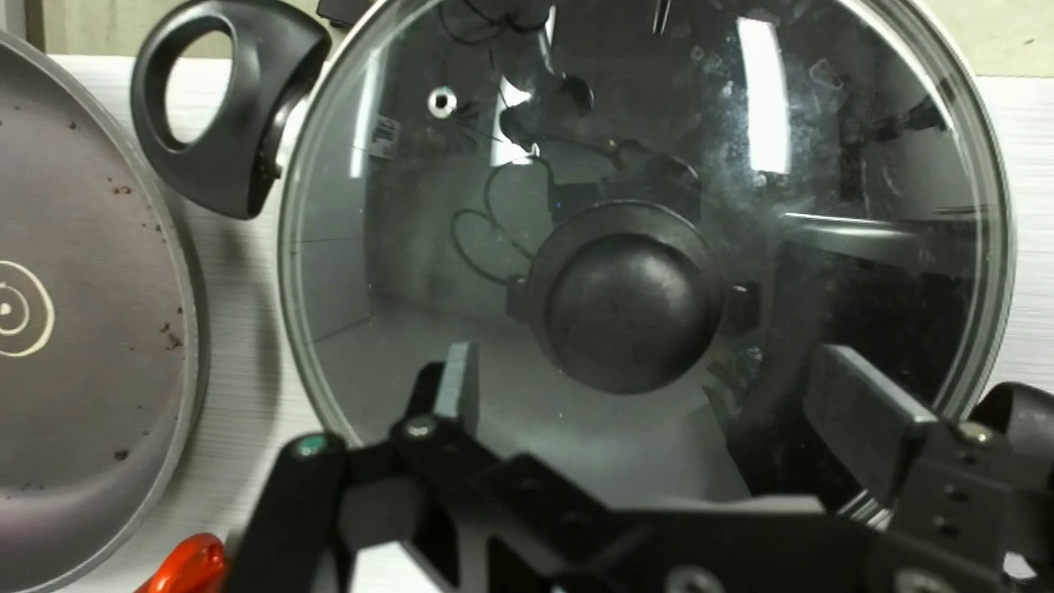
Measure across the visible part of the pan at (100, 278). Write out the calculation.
Actual size ≈ 22.2 cm
Edges: (103, 109), (103, 559)
Size in pixels = 559 − 109 = 450 px
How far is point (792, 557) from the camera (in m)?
0.087
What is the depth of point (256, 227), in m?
0.347
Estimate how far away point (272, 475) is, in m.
0.101
